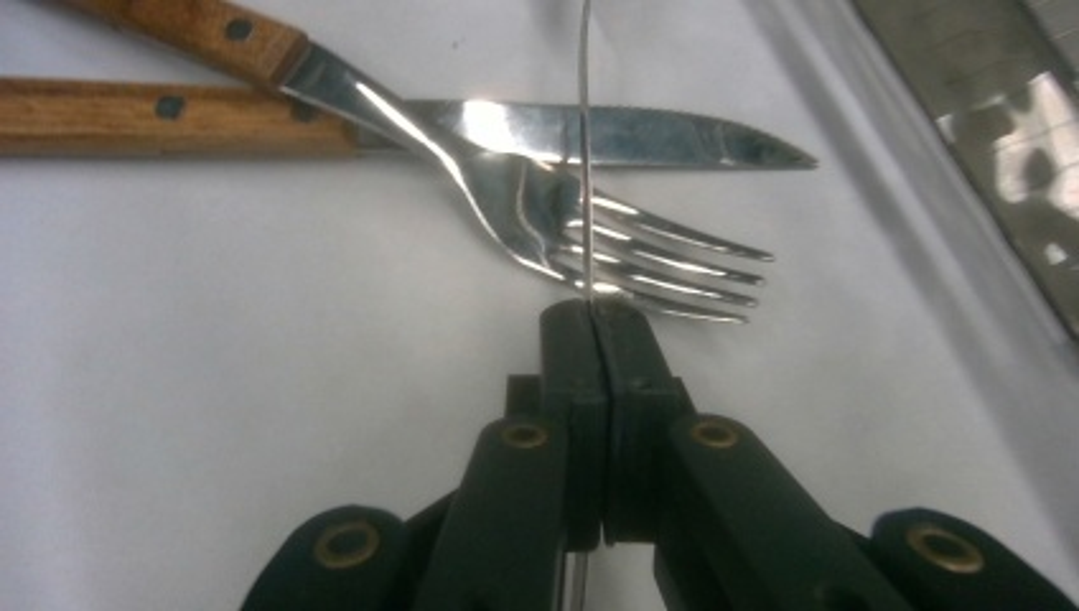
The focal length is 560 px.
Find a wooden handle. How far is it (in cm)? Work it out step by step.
Pixel: (64, 118)
Edge pixels: (179, 87), (179, 154)
Size in the image = 154 − 87 = 67 px
Real size ≈ 1.4 cm
Distance from the camera = focal length × real size / size in the image = 560 × 1.4 / 67 = 11.7 cm
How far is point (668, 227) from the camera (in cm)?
12.5
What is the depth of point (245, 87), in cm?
11.6
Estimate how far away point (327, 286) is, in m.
0.118
